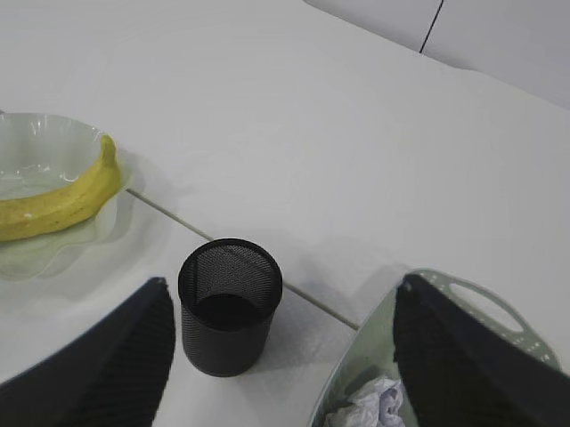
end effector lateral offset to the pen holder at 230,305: Left 48 millimetres
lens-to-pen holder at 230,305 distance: 439 millimetres
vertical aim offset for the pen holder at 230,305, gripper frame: Down 208 millimetres
